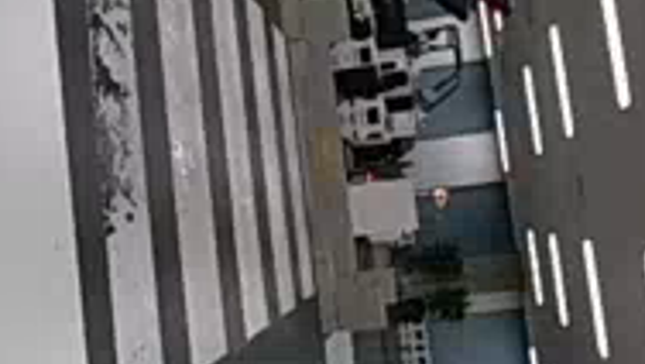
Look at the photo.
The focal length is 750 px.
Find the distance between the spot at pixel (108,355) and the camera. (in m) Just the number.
2.33
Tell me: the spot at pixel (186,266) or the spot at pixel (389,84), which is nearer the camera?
spot at pixel (186,266)
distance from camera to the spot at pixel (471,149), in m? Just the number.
14.64
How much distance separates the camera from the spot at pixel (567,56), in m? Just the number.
8.09
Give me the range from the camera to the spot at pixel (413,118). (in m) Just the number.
10.10
